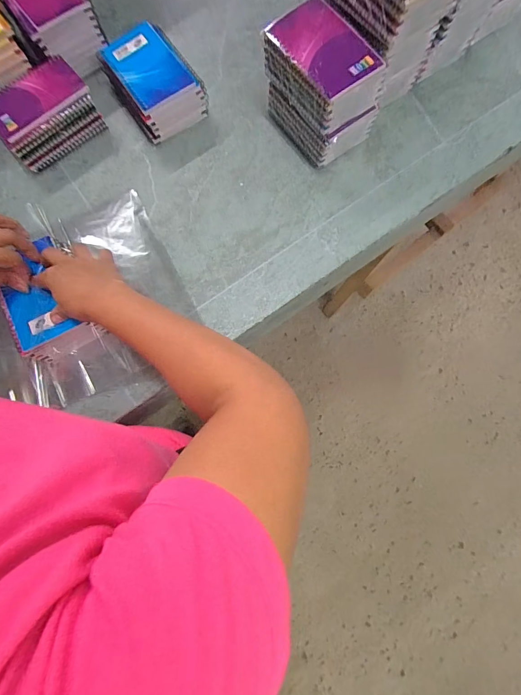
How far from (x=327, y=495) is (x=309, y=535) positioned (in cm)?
14.5

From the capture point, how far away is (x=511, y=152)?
0.521 m

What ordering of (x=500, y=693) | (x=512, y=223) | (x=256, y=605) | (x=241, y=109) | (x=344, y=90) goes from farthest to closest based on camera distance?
(x=512, y=223), (x=500, y=693), (x=241, y=109), (x=344, y=90), (x=256, y=605)

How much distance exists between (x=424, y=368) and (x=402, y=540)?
584mm

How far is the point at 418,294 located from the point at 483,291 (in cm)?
25.6

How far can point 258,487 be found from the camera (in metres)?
0.197

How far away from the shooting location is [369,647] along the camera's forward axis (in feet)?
3.801

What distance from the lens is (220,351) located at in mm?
290

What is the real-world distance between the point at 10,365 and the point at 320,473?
1.022 metres

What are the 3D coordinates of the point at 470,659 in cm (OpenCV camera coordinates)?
(65.8, 97.5, 114.5)

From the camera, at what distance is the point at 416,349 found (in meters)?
1.326

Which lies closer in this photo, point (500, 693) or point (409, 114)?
point (409, 114)

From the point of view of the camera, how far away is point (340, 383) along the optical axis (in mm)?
1309

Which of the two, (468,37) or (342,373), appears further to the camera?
(342,373)

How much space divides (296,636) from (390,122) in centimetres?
141.6

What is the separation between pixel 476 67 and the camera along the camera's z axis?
1.798ft

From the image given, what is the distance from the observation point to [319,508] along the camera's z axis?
4.060 feet

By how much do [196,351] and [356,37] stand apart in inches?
16.60

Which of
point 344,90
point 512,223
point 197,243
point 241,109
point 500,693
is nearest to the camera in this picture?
point 344,90

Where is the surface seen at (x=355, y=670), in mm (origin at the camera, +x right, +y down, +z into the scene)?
(299, 1017, 1150)

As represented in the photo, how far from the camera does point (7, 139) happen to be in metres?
0.513

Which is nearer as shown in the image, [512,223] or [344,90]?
[344,90]

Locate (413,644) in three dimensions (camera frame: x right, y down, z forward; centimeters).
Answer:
(47.9, 93.1, 114.7)
